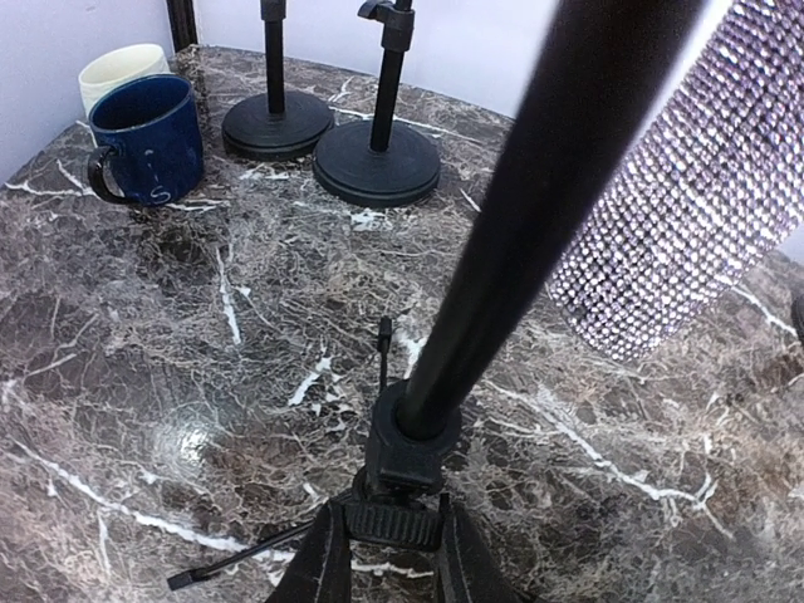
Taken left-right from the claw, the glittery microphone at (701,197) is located 5.8 cm to the right.
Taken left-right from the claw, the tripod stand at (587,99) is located 1.6 cm to the right.
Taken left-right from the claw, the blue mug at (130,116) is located 22.9 cm to the left.
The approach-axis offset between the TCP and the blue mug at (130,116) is 28.2 cm.
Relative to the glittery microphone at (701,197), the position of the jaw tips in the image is lower.
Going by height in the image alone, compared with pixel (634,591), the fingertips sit higher.
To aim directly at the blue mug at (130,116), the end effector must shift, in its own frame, up.
